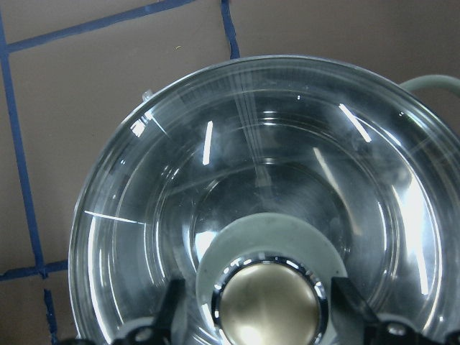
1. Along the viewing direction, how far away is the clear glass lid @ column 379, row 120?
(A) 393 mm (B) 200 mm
B
